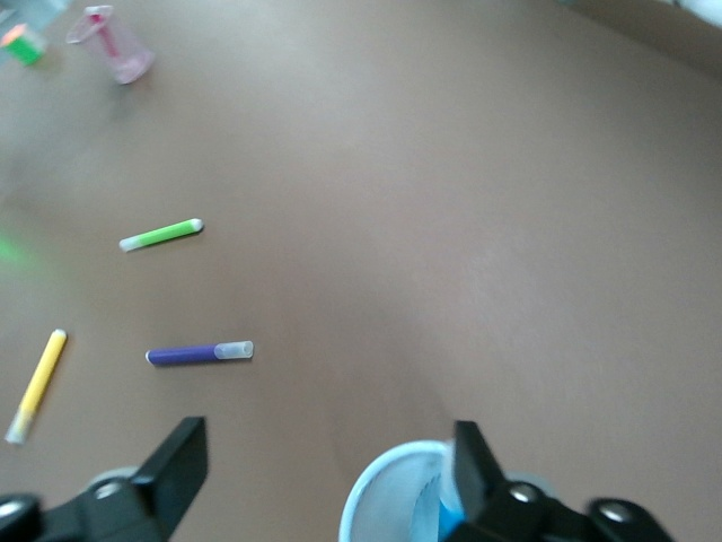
[request] What's the range from the camera to the colour cube located at (24, 44)?
[reply] 1128 millimeters or so.
[request] How much distance separates the camera from the pink cup located at (113, 44)?
[reply] I'd estimate 770 millimeters.
[request] Is pixel (185, 229) set back farther from the camera than pixel (610, 84)?
[reply] Yep.
[request] Is pixel (59, 78) or is pixel (24, 174) the farther one from the camera?
[reply] That would be pixel (59, 78).
[request] depth of pixel (322, 477)
[reply] Somewhere near 327 millimeters.
[request] How far is it from the pink cup located at (113, 44) over to the colour cube located at (24, 44)?
[reply] That's roughly 595 millimeters.
[request] please estimate depth for pixel (192, 516)
[reply] Roughly 359 millimeters.
